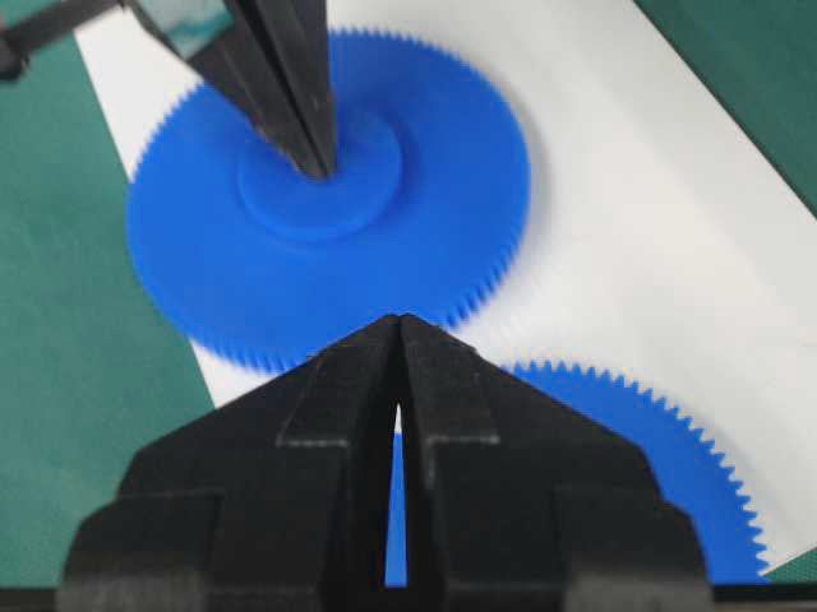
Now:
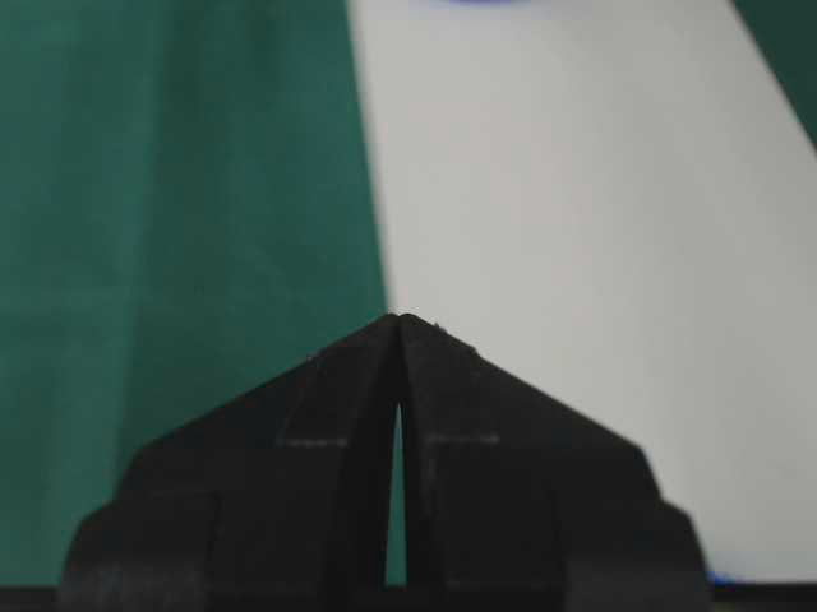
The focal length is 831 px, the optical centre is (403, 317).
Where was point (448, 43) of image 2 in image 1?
out of view
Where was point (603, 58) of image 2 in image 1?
out of view
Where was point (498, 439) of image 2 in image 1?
on the gripper
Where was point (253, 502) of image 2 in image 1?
on the gripper
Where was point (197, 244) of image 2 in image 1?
out of view
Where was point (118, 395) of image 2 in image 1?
out of view
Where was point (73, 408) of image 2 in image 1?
out of view
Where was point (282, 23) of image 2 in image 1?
out of view
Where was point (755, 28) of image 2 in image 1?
out of view
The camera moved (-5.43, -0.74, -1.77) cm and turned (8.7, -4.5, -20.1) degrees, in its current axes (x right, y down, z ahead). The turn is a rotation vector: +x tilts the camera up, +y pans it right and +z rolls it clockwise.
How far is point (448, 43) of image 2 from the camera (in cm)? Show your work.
In image 1: out of view, so can't triangulate
Depth by eye ≈ 44.5 cm
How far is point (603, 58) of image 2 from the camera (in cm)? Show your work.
In image 1: out of view, so can't triangulate
Depth by eye ≈ 43.3 cm
